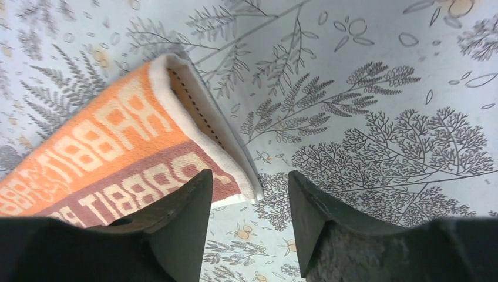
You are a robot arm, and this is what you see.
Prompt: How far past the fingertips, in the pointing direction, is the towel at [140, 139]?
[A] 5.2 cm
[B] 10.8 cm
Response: A

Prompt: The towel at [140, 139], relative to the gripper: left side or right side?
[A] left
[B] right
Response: A

